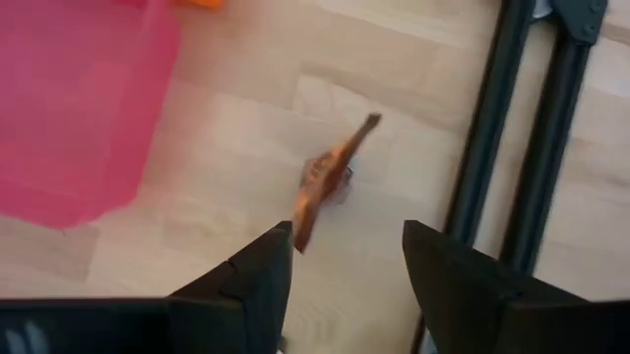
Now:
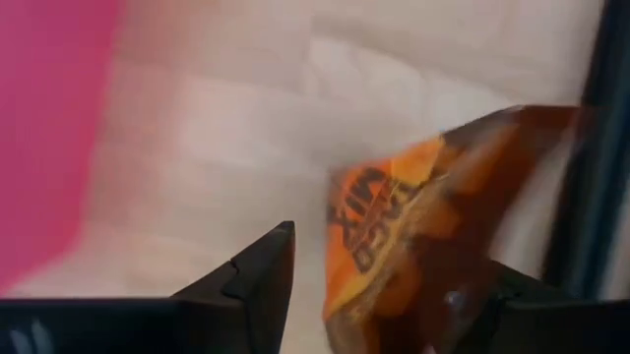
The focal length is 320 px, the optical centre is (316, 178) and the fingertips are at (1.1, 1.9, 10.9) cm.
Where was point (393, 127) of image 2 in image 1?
[349, 136]
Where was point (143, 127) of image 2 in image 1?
[186, 124]
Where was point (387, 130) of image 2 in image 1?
[345, 137]
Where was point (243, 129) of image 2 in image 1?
[252, 130]
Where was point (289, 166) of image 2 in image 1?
[281, 156]
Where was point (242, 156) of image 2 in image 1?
[251, 148]
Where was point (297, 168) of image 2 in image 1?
[285, 158]
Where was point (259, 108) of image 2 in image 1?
[263, 117]
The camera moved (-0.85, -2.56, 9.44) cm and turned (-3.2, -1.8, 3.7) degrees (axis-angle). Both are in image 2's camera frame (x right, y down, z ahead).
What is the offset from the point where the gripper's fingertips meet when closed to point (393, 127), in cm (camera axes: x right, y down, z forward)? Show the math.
Same point in image 1: (349, 136)
Lens distortion: small
Without the rotation = (349, 136) rotated by (3.2, 1.8, -3.7) degrees = (356, 115)
Parallax in x = 356 - 393 = -37 px
Pixels from centre = 356 - 316 = 40 px
Depth = (focal length * move right - pixels from centre * move ahead) / parallax = (320 * (-0.85) - 40 * 9.44) / (-37) = (-272 - 377.6) / (-37) = -649.6 / (-37) = 17.6 cm
Right of the camera = (x - centre x) * depth / focal length = (393 - 316) * 17.6 / 320 = 4.2 cm
Down from the camera = (y - centre y) * depth / focal length = (127 - 178) * 17.6 / 320 = -2.8 cm
Offset = (right, down, depth) - fingertips = (4.2, -2.8, 17.6) - (1.1, 1.9, 10.9) = (3.1, -4.7, 6.7) cm
Would the fingertips close on that exact spot? no
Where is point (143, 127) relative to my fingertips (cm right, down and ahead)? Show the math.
Same point in image 1: (186, 124)
Lens distortion: small
Without the rotation = (186, 124) rotated by (3.2, 1.8, -3.7) degrees = (193, 114)
Parallax in x = 193 - 143 = 50 px
Pixels from centre = 193 - 316 = -123 px
Depth = (focal length * move right - pixels from centre * move ahead) / parallax = (320 * (-0.85) - (-123) * 9.44) / 50 = (-272 - (-1161.12)) / 50 = 889.12 / 50 = 17.8 cm
Right of the camera = (x - centre x) * depth / focal length = (143 - 316) * 17.8 / 320 = -9.6 cm
Down from the camera = (y - centre y) * depth / focal length = (127 - 178) * 17.8 / 320 = -2.8 cm
Offset = (right, down, depth) - fingertips = (-9.6, -2.8, 17.8) - (1.1, 1.9, 10.9) = (-10.7, -4.7, 6.9) cm
Would the fingertips close on that exact spot? no
